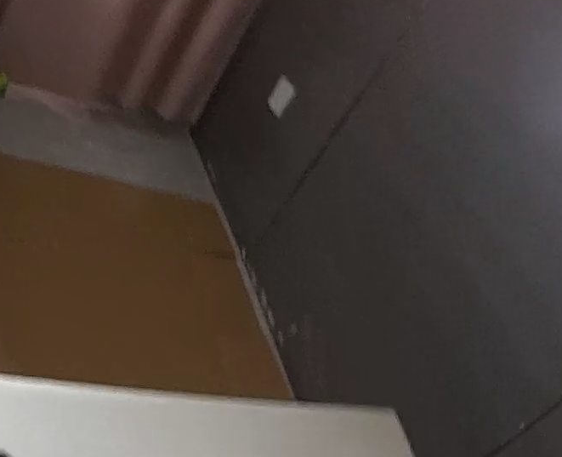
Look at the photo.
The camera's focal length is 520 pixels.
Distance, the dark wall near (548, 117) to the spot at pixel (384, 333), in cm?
approximately 47cm
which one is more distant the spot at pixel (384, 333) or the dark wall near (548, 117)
the spot at pixel (384, 333)
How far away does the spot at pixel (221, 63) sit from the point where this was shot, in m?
approximately 1.63m
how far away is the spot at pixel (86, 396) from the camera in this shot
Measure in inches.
approximately 11in
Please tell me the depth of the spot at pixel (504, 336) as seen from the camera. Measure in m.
approximately 0.72m
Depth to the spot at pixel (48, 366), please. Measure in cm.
approximately 77cm
